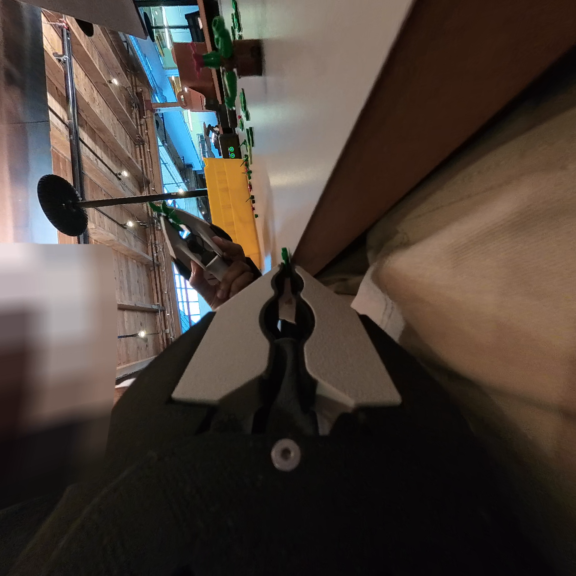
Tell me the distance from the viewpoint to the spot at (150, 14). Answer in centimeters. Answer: It's roughly 421.1 cm from the lens.
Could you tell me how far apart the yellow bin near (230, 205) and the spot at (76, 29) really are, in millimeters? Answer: 6922 mm
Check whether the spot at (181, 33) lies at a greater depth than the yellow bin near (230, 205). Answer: yep
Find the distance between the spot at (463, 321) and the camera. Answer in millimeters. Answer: 77 mm.
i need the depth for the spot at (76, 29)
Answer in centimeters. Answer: It's roughly 438.9 cm from the lens.
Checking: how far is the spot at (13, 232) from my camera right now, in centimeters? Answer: About 210.2 cm.
